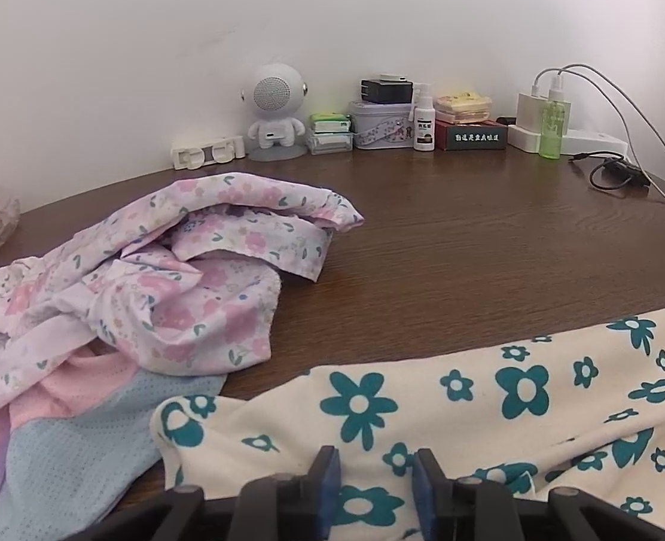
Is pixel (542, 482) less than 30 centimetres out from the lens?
yes
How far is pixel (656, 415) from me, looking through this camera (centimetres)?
approximately 14.1 centimetres
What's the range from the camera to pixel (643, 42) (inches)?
approximately 25.4 inches
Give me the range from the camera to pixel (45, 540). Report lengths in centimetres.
approximately 12.9 centimetres
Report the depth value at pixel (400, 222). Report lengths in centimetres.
approximately 37.6 centimetres
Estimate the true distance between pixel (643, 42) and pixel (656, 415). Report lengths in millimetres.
approximately 873 millimetres
